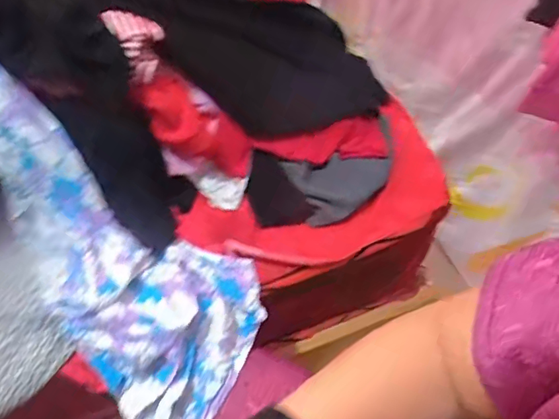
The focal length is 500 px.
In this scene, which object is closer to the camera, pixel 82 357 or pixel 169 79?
pixel 82 357

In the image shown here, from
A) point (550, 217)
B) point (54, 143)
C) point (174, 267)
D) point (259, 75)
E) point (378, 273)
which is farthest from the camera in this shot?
point (550, 217)

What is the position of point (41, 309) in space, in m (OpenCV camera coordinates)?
(-0.231, 0.097, 0.472)

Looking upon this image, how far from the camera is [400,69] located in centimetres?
136.3

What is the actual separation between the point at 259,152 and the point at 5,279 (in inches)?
12.67

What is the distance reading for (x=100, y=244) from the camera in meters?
0.502

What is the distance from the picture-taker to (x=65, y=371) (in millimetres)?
477

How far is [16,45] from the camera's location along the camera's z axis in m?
0.452

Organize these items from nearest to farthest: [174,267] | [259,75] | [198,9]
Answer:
[174,267], [198,9], [259,75]

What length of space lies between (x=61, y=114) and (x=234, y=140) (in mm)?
207

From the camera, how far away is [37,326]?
1.539 feet

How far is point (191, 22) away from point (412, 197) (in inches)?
13.96

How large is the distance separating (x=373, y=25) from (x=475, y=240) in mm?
561

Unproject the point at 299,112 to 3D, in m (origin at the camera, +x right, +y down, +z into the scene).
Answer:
(0.025, -0.128, 0.675)

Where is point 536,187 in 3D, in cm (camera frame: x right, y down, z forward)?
(45.4, -3.8, 93.2)

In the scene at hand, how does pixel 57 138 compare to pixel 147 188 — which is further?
pixel 147 188

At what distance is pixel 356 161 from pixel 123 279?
1.109 ft

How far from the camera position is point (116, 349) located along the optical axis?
1.513ft

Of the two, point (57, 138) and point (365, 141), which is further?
point (365, 141)

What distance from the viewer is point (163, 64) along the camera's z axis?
0.535 metres

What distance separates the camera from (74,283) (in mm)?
452

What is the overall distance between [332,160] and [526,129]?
1.690ft

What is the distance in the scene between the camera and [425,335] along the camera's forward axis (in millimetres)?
350
